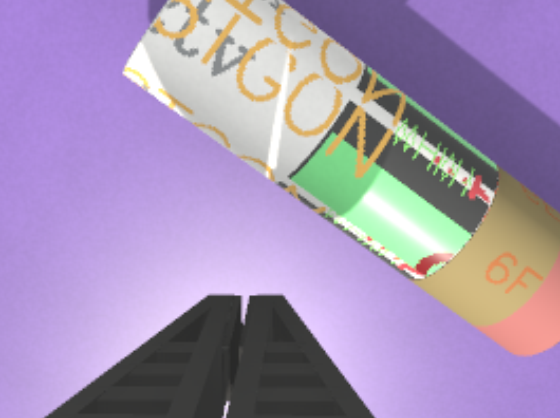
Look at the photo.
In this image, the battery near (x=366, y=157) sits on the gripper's right.
